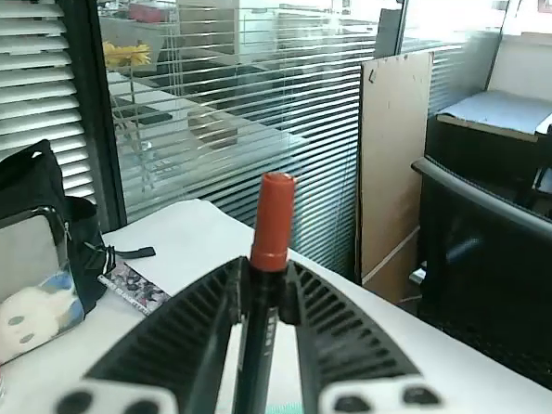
farther from camera (the marker seen at (272, 210) vs the black bag seen at (32, 230)) ... black bag
the small booklet seen at (134, 288) distance from viewpoint (mm) ... 613
camera-to-pixel (230, 296) distance (mm) ... 117
